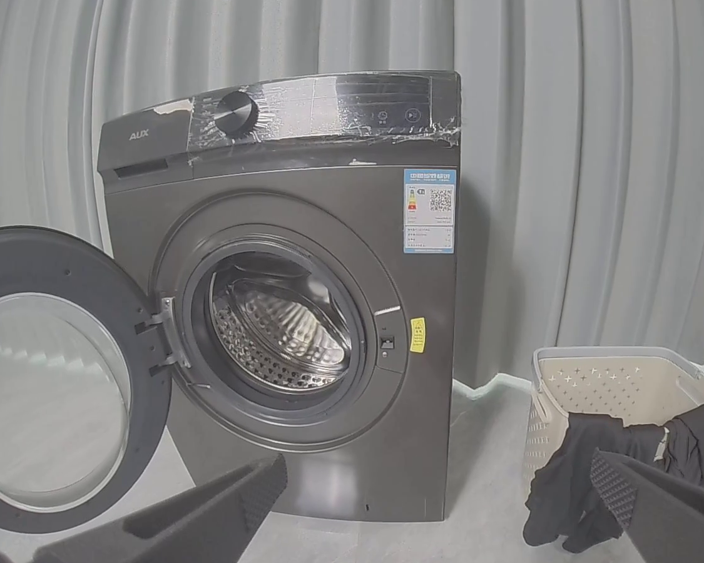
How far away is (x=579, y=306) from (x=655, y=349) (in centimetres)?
40.8

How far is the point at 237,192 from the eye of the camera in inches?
18.15

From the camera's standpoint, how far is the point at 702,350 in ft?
2.77

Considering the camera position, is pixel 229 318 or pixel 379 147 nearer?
pixel 379 147

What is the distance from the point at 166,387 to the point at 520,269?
1.00 meters

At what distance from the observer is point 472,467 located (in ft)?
2.40

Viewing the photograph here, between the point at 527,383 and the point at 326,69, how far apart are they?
1.24m

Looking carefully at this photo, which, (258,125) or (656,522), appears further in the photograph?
(258,125)

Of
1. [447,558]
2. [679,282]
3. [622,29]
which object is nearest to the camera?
[447,558]

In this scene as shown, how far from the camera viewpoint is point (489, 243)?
35.20 inches

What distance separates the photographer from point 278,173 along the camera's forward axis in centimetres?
43.6

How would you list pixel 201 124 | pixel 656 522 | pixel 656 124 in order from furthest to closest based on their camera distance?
1. pixel 656 124
2. pixel 201 124
3. pixel 656 522

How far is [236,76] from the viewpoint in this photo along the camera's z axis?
36.13 inches

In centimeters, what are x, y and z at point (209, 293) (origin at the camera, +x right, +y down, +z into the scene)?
(-25.8, 1.9, 58.5)

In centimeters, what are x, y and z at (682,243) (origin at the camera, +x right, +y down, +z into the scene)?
(115.7, -15.8, 78.0)

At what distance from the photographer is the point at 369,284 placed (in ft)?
1.52

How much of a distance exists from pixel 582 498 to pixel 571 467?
77 mm

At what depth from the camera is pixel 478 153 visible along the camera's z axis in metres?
0.86

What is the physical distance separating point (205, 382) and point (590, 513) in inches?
28.46

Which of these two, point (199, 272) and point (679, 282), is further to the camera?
point (679, 282)

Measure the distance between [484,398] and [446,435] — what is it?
23.31 inches

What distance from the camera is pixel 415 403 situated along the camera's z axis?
497 mm

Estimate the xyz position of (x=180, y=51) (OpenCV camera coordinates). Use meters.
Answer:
(-0.596, -0.737, 0.912)
